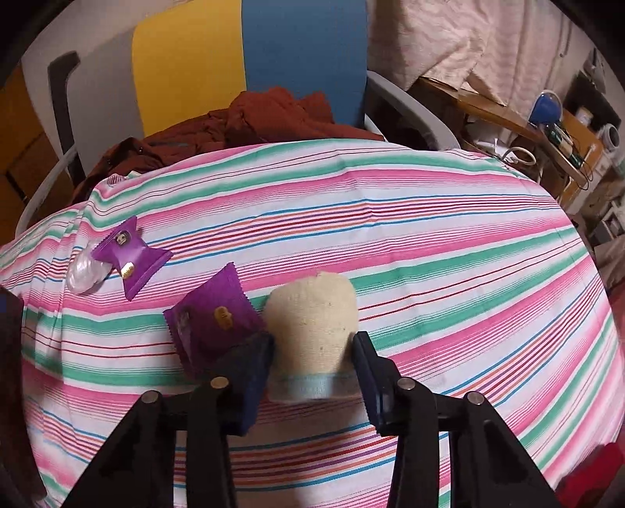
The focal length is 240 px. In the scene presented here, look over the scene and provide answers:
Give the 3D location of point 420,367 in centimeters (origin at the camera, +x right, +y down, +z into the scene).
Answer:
(7.5, 6.4, 14.4)

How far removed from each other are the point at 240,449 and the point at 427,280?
0.184 m

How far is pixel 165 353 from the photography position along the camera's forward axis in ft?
0.475

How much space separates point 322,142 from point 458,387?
0.916ft

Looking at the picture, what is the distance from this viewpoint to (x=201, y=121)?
1.766ft

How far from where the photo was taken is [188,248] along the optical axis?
0.191m

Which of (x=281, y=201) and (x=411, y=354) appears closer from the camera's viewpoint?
(x=411, y=354)

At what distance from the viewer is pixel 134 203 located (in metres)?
0.222

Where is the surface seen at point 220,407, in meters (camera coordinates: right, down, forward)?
(-0.030, 0.045, 0.067)

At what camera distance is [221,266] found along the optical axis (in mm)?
182

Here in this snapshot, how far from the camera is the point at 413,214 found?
0.697 ft

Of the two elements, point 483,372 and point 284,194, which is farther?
point 284,194

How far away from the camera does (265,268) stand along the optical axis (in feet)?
0.598

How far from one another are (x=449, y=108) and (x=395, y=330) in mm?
691

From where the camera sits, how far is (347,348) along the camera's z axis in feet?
0.386

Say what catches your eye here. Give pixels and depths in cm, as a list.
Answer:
- striped cloth (430,242): 19.7 cm
- cream sock (314,324): 11.9 cm

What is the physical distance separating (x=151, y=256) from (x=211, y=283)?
0.252 feet

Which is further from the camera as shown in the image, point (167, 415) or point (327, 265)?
point (327, 265)
